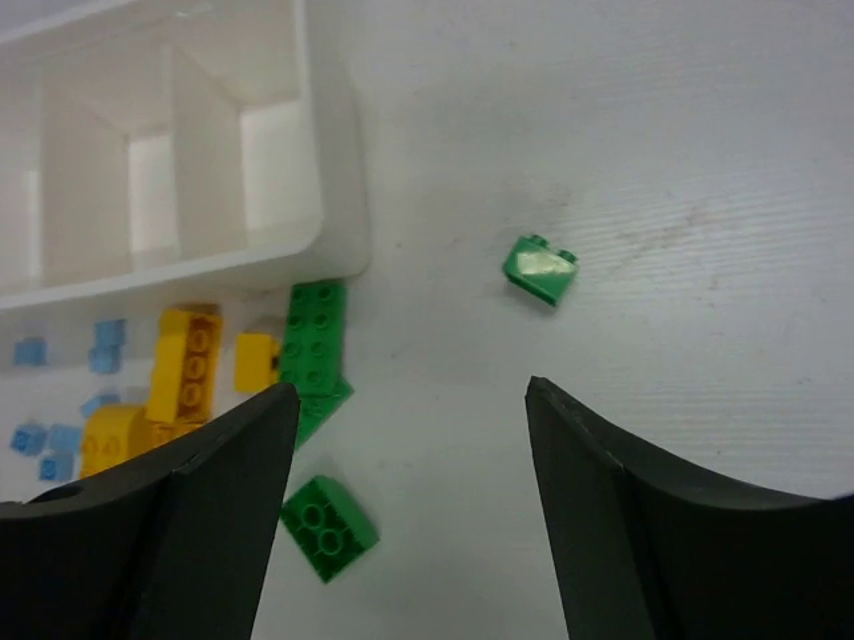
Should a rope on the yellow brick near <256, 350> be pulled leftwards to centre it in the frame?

no

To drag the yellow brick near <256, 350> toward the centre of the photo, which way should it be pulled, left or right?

right

